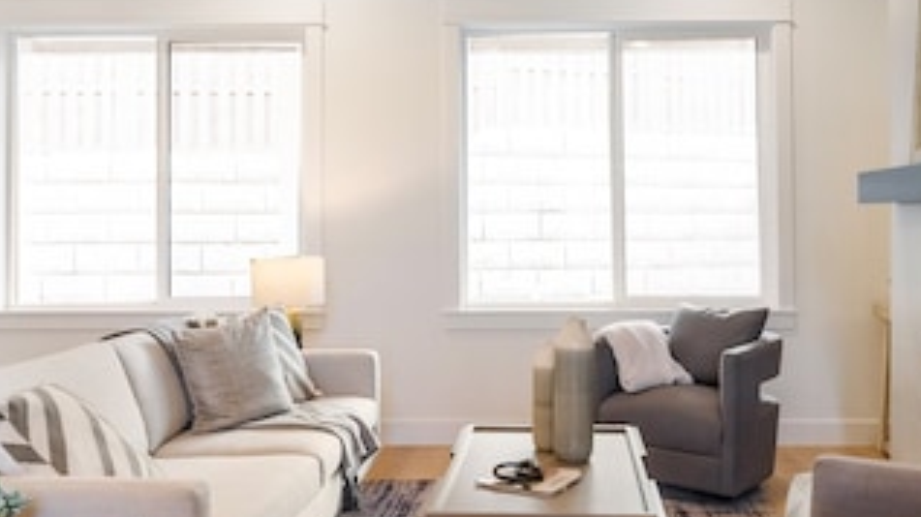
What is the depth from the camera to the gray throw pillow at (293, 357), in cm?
367.6
